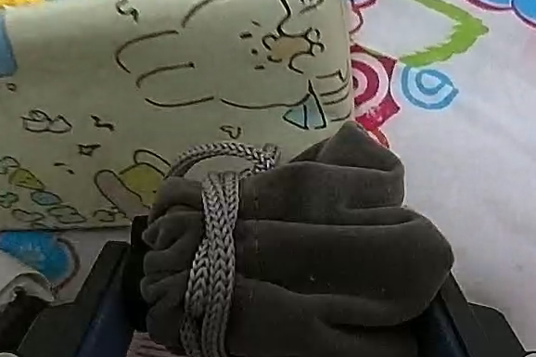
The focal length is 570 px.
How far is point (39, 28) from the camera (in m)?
0.13
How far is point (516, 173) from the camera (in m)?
0.19
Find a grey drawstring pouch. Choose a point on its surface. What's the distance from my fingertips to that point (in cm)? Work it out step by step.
Where the fingertips would meet: at (275, 268), depth ≈ 12.9 cm
Grey drawstring pouch: at (302, 268), depth ≈ 9.6 cm
Ahead = object depth − fingertip depth = 9.6 − 12.9 = -3.3 cm
Right of the fingertips ≈ 0.4 cm
Down from the fingertips ≈ -0.9 cm
Total distance = √(ahead² + right² + down²) = √((-3.3)² + 0.4² + (-0.9)²) = 3.4 cm
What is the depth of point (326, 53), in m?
0.14
